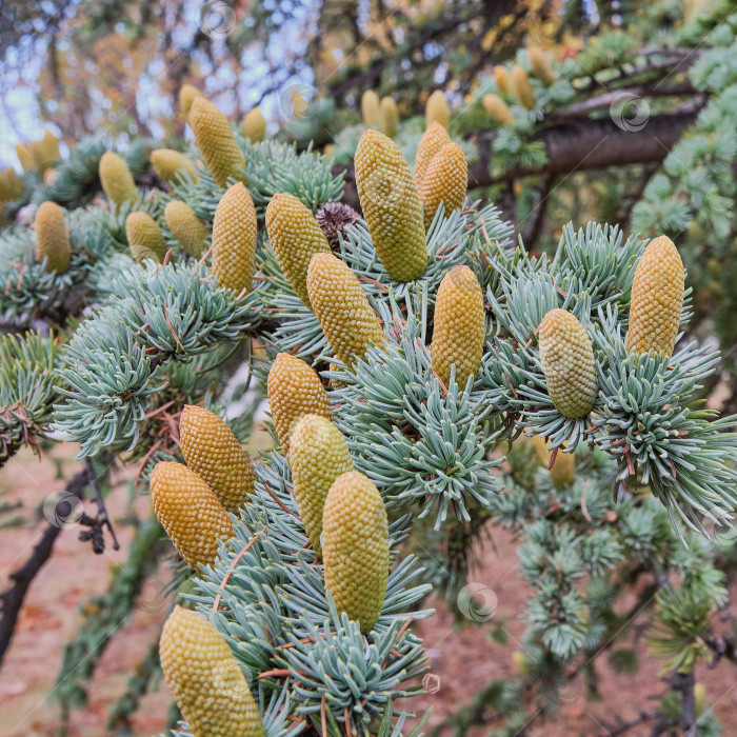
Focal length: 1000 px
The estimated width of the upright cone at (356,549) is eighteen millimetres.
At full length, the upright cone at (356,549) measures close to forty-four millimetres.
